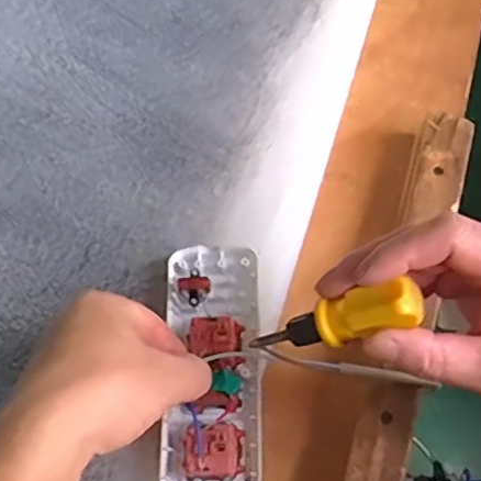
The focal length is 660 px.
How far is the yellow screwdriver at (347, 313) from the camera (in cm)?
31.6
